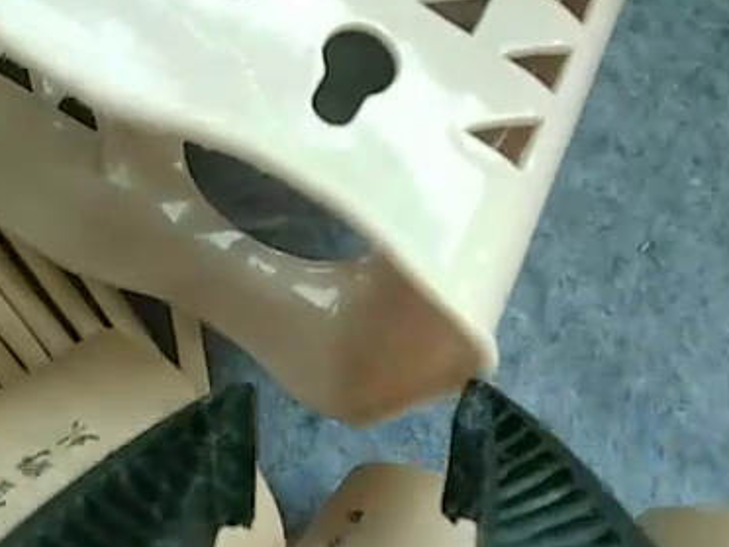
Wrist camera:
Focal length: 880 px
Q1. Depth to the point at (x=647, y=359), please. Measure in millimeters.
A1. 228 mm

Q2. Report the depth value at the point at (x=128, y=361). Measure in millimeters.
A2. 148 mm

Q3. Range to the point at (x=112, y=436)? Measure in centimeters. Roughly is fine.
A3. 13 cm

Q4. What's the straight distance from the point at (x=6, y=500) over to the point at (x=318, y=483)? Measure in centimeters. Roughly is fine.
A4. 9 cm

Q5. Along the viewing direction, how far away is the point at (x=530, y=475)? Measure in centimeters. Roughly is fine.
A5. 11 cm

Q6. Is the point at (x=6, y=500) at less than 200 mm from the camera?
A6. Yes

